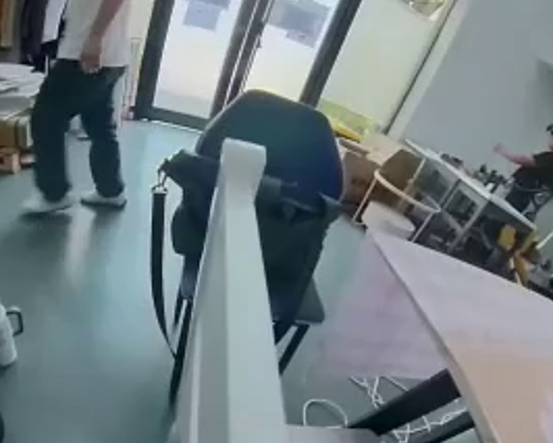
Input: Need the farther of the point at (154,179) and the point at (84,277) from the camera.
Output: The point at (154,179), by depth.
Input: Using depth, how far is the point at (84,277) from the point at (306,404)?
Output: It comes to 1.02 metres.
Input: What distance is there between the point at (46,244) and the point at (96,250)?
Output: Around 0.23 metres.
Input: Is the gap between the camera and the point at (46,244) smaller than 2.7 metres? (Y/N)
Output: Y
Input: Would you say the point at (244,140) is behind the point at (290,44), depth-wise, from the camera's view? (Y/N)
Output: N
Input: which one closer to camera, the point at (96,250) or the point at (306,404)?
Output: The point at (306,404) is in front.
